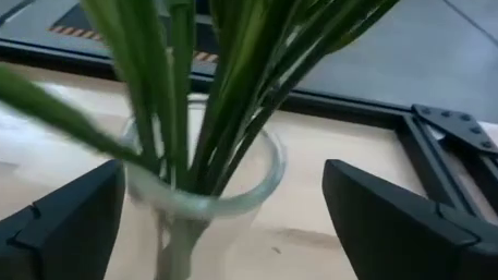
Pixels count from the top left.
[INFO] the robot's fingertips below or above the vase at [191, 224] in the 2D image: above
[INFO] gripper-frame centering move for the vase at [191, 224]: 1.4 centimeters to the left, 2.6 centimeters down
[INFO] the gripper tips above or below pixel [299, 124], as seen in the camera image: below
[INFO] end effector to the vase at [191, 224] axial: 1.0 centimeters
